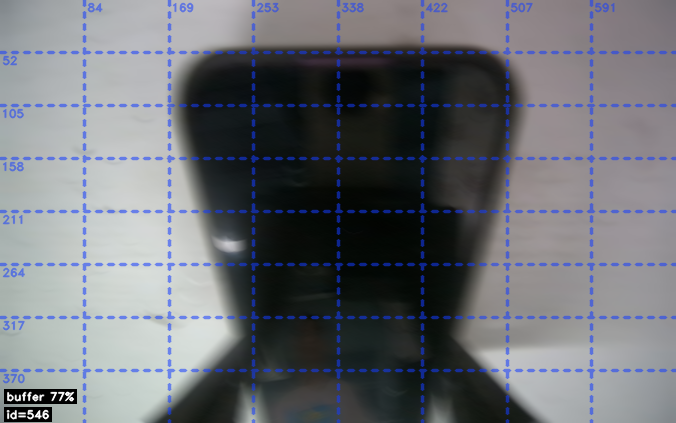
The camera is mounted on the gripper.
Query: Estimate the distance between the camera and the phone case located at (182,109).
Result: 0.069m
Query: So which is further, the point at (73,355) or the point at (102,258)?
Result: the point at (73,355)
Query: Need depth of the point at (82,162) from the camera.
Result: 0.079m
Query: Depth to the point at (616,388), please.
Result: 0.097m
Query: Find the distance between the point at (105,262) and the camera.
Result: 0.094m
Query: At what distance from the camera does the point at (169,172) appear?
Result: 0.077m
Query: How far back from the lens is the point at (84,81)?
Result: 0.069m
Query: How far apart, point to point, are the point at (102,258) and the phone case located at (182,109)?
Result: 0.071m
